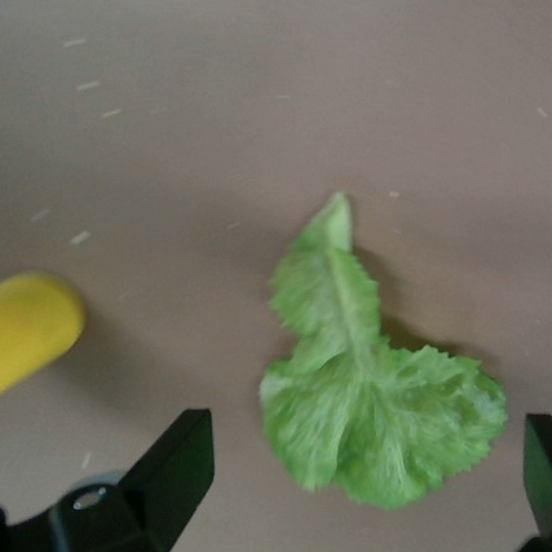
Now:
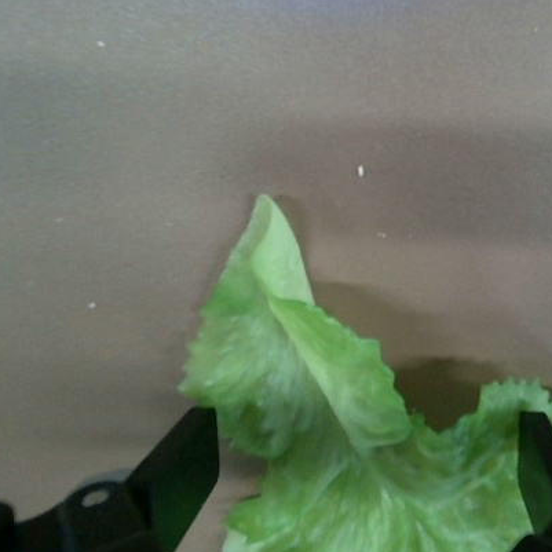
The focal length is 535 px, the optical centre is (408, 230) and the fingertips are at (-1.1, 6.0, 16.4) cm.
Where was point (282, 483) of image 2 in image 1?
[306, 351]
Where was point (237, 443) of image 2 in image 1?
[287, 323]
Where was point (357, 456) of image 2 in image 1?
[350, 346]
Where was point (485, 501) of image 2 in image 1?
[418, 397]
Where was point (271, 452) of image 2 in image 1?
[305, 331]
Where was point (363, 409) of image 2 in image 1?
[359, 318]
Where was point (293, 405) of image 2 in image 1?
[324, 308]
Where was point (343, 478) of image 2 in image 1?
[340, 357]
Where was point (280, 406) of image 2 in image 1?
[316, 307]
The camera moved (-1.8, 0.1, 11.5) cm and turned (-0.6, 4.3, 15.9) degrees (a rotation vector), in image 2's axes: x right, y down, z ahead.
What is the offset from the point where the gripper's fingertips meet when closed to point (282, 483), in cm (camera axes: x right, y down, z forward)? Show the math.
Same point in image 1: (306, 351)
Lens distortion: small
Corrected for the turn = (306, 351) rotated by (0.6, -4.3, -15.9) degrees = (302, 376)
Parallax in y = 376 − 483 = -107 px
Pixels from centre = 376 − 230 = 146 px
Depth = (focal length × move down − pixels from centre × move ahead) / parallax = (535 × 0.1 − 146 × 11.5) / (-107) = (53.5 − 1679) / (-107) = -1625.5 / (-107) = 15.2 cm
Right of the camera = (x − centre x) × depth / focal length = (282 − 408) × 15.2 / 535 = -3.6 cm
Down from the camera = (y − centre y) × depth / focal length = (483 − 230) × 15.2 / 535 = 7.2 cm
Offset = (right, down, depth) − fingertips = (-3.6, 7.2, 15.2) − (-1.1, 6.0, 16.4) = (-2.5, 1.2, -1.2) cm
Would the fingertips close on that exact spot? maybe
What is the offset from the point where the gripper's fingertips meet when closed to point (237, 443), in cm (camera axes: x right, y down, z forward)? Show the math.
Same point in image 1: (287, 323)
Lens distortion: small
Corrected for the turn = (287, 323) rotated by (0.6, -4.3, -15.9) degrees = (275, 355)
Parallax in y = 355 − 443 = -88 px
Pixels from centre = 355 − 230 = 125 px
Depth = (focal length × move down − pixels from centre × move ahead) / parallax = (535 × 0.1 − 125 × 11.5) / (-88) = (53.5 − 1437.5) / (-88) = -1384 / (-88) = 15.7 cm
Right of the camera = (x − centre x) × depth / focal length = (237 − 408) × 15.7 / 535 = -5.0 cm
Down from the camera = (y − centre y) × depth / focal length = (443 − 230) × 15.7 / 535 = 6.3 cm
Offset = (right, down, depth) − fingertips = (-5.0, 6.3, 15.7) − (-1.1, 6.0, 16.4) = (-3.9, 0.3, -0.7) cm
Would the fingertips close on that exact spot? maybe
